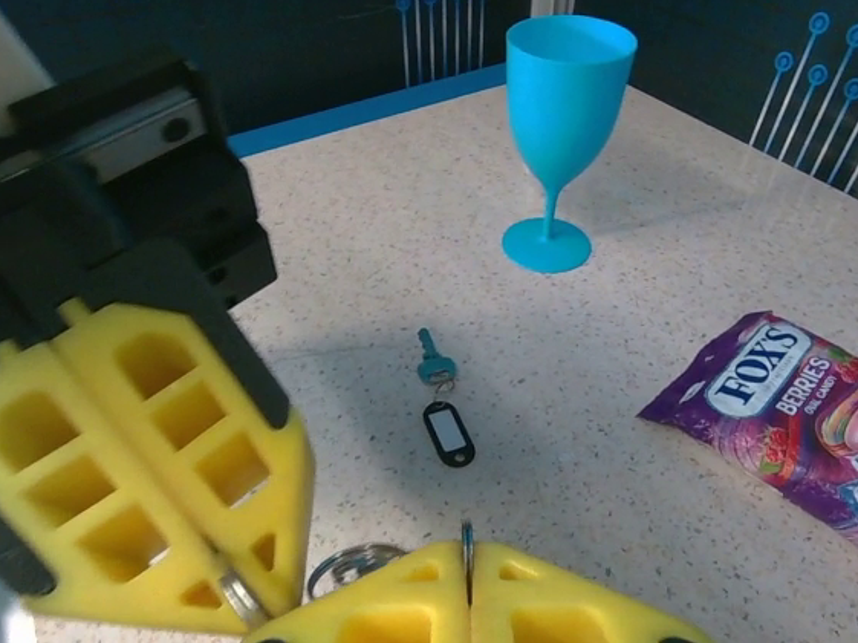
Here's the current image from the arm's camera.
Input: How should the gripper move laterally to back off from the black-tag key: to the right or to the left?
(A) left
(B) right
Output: (B)
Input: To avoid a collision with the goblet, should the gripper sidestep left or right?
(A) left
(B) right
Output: (A)
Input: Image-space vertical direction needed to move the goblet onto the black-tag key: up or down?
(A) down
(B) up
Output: (A)
